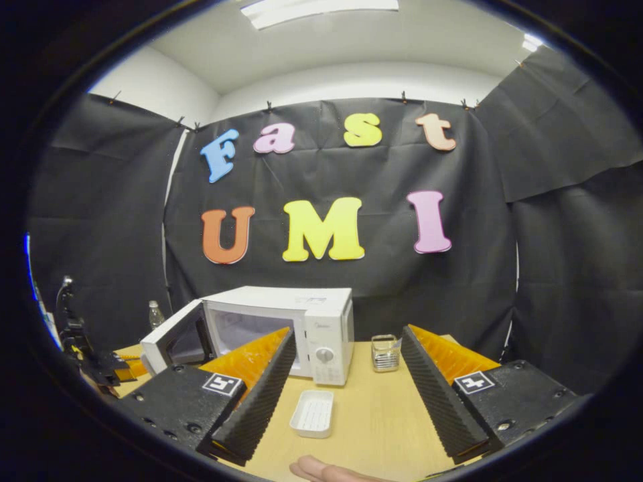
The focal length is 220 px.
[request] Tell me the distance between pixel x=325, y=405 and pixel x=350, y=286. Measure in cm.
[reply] roughly 58.2 centimetres
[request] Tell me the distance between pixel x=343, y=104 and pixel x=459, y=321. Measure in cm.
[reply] roughly 142.2 centimetres
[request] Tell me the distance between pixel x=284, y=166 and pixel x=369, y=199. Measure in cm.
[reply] roughly 45.8 centimetres
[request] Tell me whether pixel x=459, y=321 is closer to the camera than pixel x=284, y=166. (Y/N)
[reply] Y.
